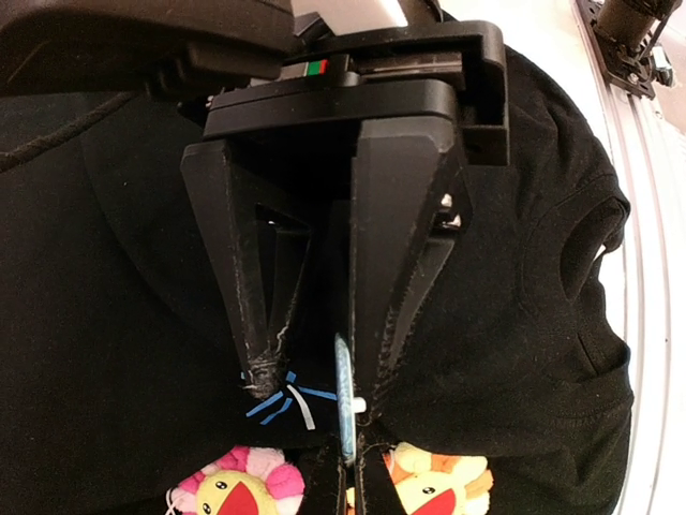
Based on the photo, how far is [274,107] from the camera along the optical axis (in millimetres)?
91

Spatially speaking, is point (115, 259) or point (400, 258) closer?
point (400, 258)

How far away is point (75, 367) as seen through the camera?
0.17 meters

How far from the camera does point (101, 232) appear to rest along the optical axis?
8.01 inches

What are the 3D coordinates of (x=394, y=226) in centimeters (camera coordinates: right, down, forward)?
(1.1, -0.7, 8.1)

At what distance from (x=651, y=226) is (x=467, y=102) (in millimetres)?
242

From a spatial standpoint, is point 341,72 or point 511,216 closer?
point 341,72

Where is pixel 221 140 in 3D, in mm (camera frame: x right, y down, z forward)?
(-34, -33, 97)

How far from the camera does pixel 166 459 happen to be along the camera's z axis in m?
0.15

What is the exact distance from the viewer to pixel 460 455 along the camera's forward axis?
5.86 inches

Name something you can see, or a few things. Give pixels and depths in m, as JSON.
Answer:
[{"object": "blue starburst", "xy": [285, 406], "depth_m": 0.157}, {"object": "brooch", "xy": [343, 392], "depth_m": 0.086}]

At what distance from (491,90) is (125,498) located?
0.23 metres

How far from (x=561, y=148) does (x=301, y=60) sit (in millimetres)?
233

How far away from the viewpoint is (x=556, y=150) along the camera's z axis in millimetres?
239

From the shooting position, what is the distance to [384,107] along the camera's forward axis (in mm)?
80

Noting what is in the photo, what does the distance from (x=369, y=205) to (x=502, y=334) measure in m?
0.14

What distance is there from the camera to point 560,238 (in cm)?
20.7

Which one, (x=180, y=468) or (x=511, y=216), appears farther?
(x=511, y=216)
